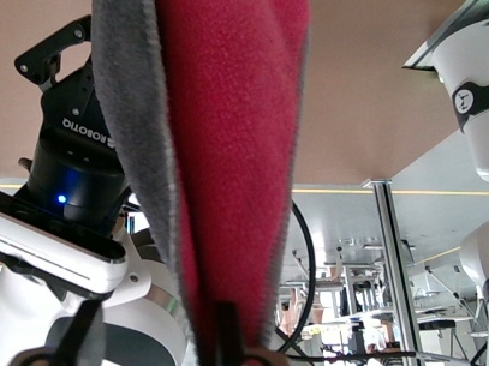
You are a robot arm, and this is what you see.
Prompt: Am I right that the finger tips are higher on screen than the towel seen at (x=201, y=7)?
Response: No.

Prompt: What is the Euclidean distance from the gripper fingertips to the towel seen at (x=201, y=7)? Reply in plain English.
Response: The towel seen at (x=201, y=7) sits 11.1 cm from the gripper's fingertips.

